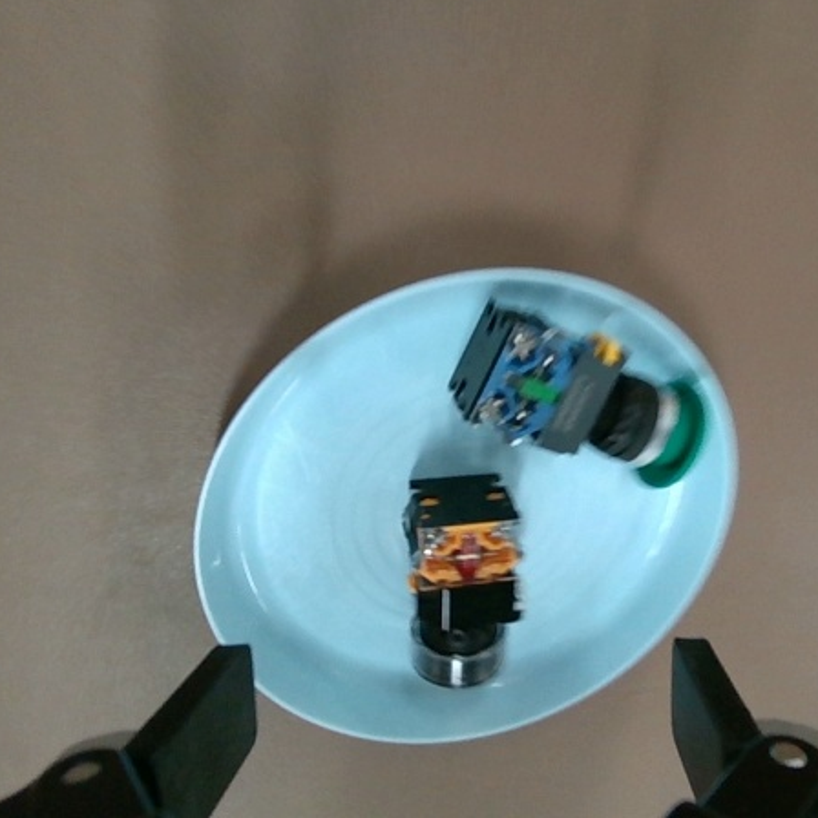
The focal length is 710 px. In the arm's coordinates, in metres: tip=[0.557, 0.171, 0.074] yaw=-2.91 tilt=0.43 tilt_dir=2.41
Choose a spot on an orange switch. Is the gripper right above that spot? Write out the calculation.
Orange switch: at (462, 574)
Going straight down, the gripper lands at: (417, 479)
Error right in the image ≈ 0.010 m
Error up in the image ≈ -0.024 m
Image right, in the arm's axes = (cos(yaw), sin(yaw)) = (cos(-2.91), sin(-2.91)) = (-0.973, -0.230)
Image up, in the arm's axes = (-sin(yaw), cos(yaw)) = (0.230, -0.973)
Move = error right · image right + error up · image up = 0.010 · (-0.973, -0.230) + (-0.024) · (0.230, -0.973) = (-0.015, 0.021) m
New position = tip + move = (0.557, 0.171) + (-0.015, 0.021) = (0.542, 0.192) m
Length of the move = √((-0.015)² + 0.021²) = 0.026 m
Lined up (within 0.02 m)? 0.026 ≥ 0.02, so no
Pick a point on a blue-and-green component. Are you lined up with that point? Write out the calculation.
Blue-and-green component: at (563, 391)
Going straight down, the gripper lands at: (417, 479)
Error right in the image ≈ 0.042 m
Error up in the image ≈ 0.036 m
Image right, in the arm's axes = (cos(yaw), sin(yaw)) = (cos(-2.91), sin(-2.91)) = (-0.973, -0.230)
Image up, in the arm's axes = (-sin(yaw), cos(yaw)) = (0.230, -0.973)
Move = error right · image right + error up · image up = 0.042 · (-0.973, -0.230) + 0.036 · (0.230, -0.973) = (-0.033, -0.045) m
New position = tip + move = (0.557, 0.171) + (-0.033, -0.045) = (0.524, 0.126) m
Length of the move = √((-0.033)² + (-0.045)²) = 0.056 m
Lined up (within 0.02 m)? 0.056 ≥ 0.02, so no
